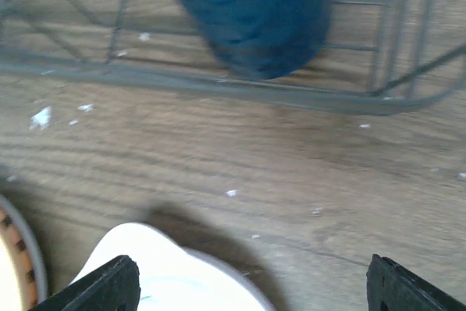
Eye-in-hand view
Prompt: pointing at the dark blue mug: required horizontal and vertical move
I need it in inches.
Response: right 0.2 / up 2.8

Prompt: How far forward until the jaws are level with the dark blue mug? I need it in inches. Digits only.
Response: 3.5

